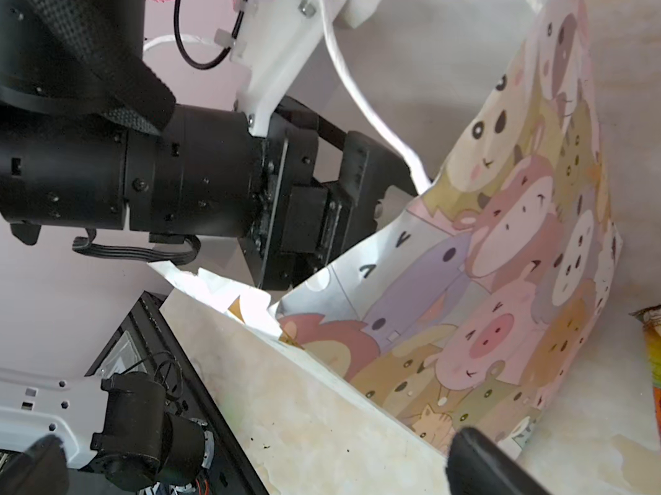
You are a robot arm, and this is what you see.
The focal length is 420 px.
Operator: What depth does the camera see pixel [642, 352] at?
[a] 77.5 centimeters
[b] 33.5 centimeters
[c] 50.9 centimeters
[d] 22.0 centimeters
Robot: b
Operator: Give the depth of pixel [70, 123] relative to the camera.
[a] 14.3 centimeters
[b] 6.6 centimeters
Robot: a
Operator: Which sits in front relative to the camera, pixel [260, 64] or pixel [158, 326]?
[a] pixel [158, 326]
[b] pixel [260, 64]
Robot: b
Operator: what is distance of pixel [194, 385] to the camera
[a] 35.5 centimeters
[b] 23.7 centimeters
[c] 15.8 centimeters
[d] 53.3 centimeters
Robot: d
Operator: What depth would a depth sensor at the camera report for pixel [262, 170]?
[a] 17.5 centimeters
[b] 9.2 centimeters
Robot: a
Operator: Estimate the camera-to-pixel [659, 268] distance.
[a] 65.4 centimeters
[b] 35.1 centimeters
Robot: b
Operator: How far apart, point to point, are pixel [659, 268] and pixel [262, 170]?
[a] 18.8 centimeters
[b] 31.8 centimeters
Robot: b
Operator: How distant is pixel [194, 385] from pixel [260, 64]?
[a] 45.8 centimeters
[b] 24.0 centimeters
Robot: a
